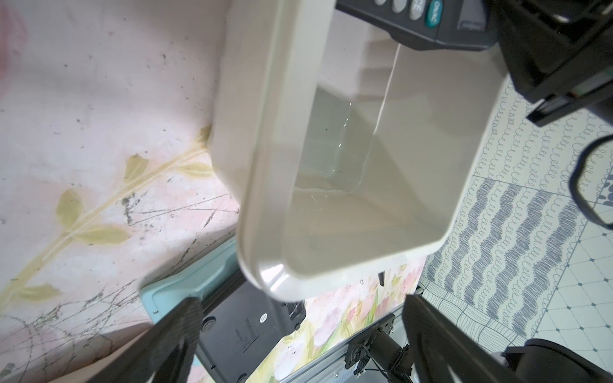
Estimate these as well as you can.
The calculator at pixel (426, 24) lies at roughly 15.5cm from the camera.
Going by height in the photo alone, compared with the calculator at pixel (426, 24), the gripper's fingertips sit lower.
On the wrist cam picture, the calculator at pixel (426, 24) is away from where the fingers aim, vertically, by 11.6cm up.
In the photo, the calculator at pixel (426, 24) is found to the right of the gripper.
